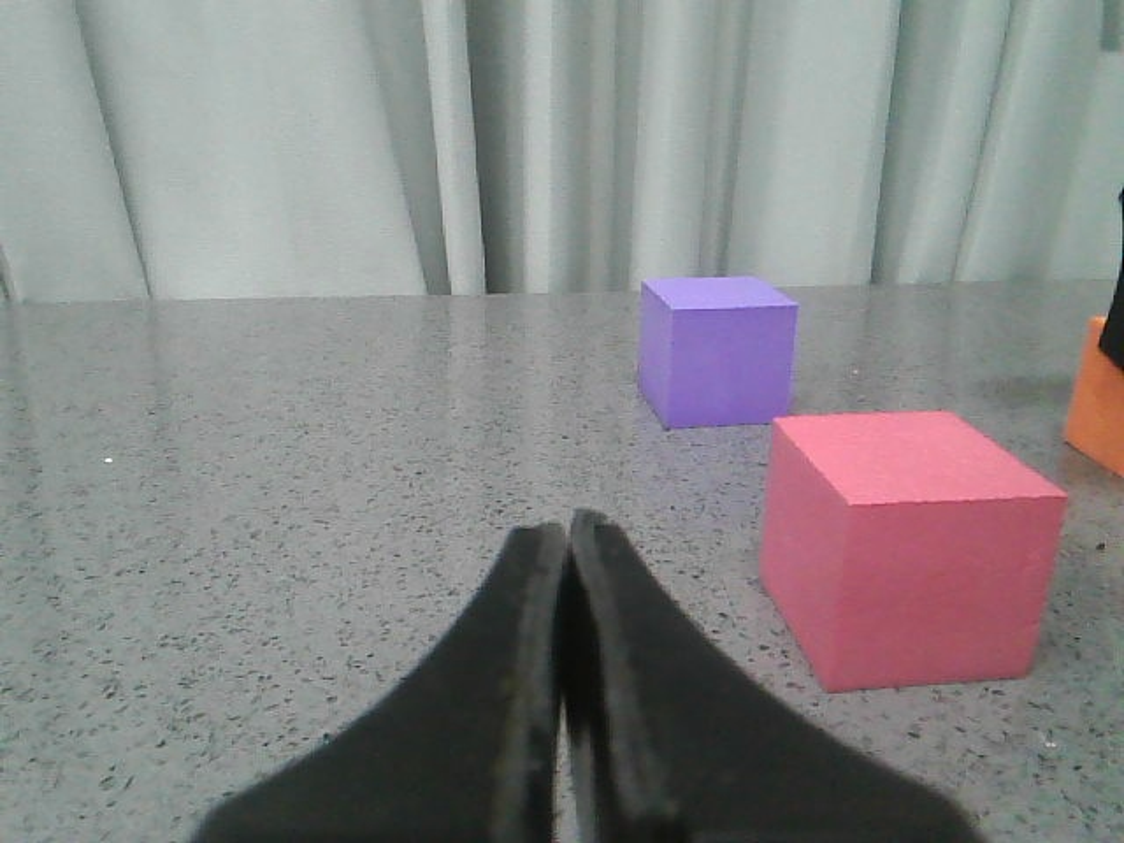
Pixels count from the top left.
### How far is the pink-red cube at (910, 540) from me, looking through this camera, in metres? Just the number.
0.232

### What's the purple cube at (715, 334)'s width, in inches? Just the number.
3.1

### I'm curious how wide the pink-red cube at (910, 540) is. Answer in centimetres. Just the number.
8.6

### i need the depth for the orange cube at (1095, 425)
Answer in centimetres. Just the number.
38.8

